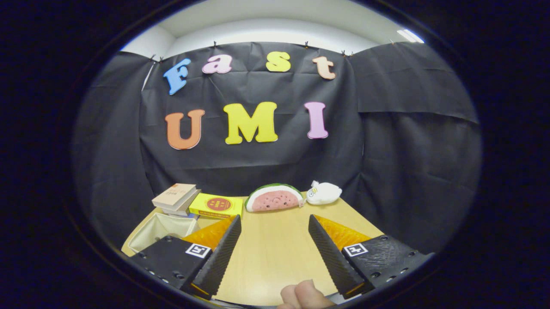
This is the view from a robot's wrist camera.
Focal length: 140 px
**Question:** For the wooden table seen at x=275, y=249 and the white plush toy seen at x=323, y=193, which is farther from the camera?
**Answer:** white plush toy

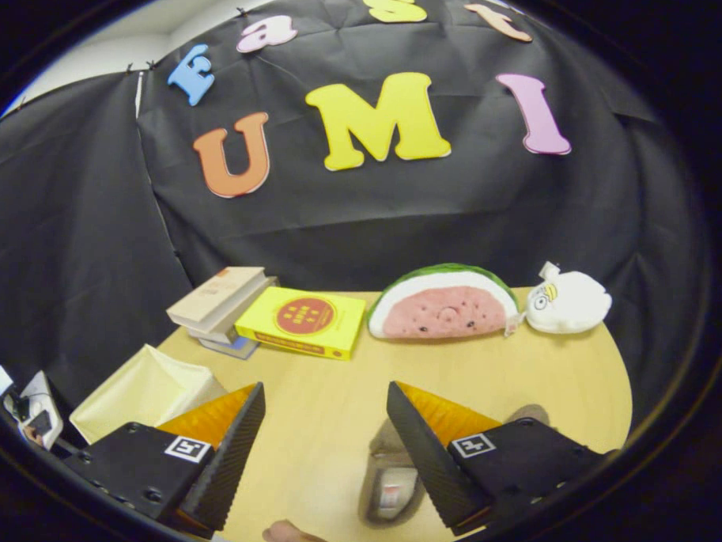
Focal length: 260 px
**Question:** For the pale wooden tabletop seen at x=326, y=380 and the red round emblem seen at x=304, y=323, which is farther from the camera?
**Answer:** red round emblem

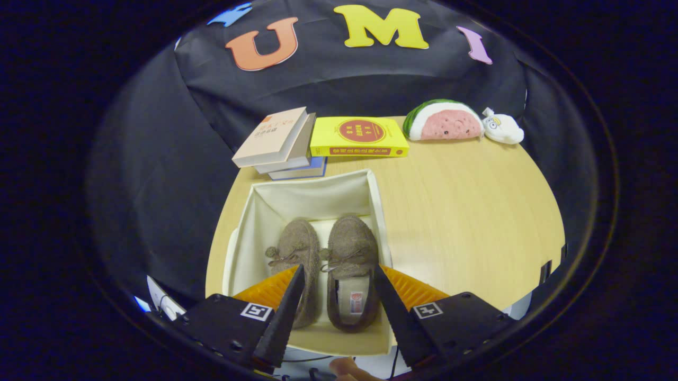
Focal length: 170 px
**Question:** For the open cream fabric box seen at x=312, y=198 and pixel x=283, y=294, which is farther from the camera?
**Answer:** open cream fabric box seen at x=312, y=198

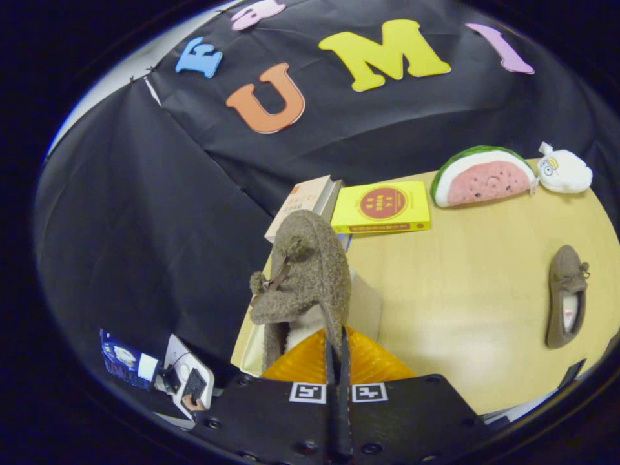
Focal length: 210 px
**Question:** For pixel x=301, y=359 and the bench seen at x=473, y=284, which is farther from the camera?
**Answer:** bench seen at x=473, y=284

